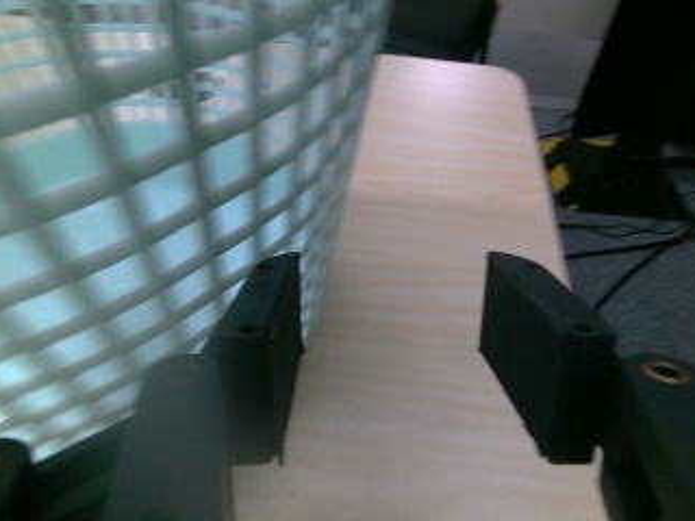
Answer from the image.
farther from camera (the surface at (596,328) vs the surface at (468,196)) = surface at (468,196)
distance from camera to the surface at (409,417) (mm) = 193
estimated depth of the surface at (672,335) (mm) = 1048
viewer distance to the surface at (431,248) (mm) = 255
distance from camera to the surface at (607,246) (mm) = 1218
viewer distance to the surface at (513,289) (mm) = 84
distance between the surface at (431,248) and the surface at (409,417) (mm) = 96
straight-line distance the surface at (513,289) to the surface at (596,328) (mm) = 17
